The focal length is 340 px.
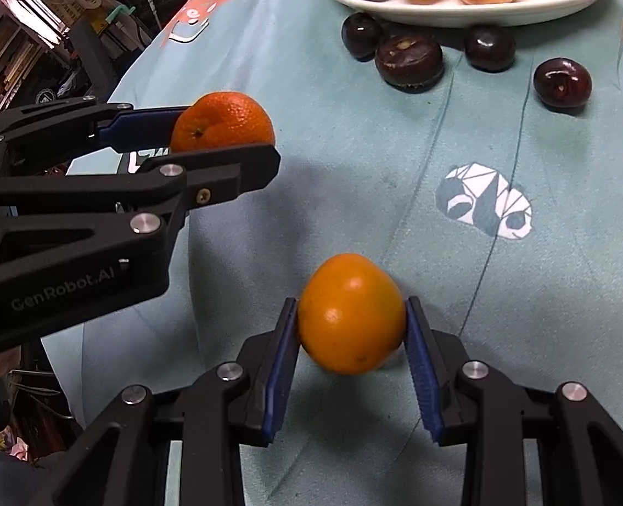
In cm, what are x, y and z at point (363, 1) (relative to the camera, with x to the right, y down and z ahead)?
(2.8, -15.9, 16.9)

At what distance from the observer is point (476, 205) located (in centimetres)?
13.8

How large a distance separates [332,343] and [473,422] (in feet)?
0.167

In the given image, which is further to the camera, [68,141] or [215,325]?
[215,325]

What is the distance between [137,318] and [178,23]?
382 mm

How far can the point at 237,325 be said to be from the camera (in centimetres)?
17.2

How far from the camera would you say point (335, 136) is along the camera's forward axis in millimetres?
187

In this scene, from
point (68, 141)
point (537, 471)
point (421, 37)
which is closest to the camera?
point (537, 471)

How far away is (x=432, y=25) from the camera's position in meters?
0.163

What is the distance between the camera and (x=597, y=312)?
0.099 metres

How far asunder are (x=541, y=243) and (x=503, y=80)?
98 millimetres

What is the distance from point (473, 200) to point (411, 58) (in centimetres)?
8.8

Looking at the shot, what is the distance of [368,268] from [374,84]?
13.6cm

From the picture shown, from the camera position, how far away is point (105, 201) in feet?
0.243

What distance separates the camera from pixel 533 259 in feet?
0.392

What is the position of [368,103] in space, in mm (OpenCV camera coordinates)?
(33, -88, 185)

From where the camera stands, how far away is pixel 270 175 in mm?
126

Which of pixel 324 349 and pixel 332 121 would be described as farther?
pixel 332 121

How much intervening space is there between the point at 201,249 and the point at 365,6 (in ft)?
0.609

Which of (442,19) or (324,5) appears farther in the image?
(324,5)

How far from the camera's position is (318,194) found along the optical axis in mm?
178

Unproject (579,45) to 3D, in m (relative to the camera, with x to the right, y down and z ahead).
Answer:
(0.162, -0.125, 0.127)

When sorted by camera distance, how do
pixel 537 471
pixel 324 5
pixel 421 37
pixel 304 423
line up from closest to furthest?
pixel 537 471 < pixel 304 423 < pixel 421 37 < pixel 324 5
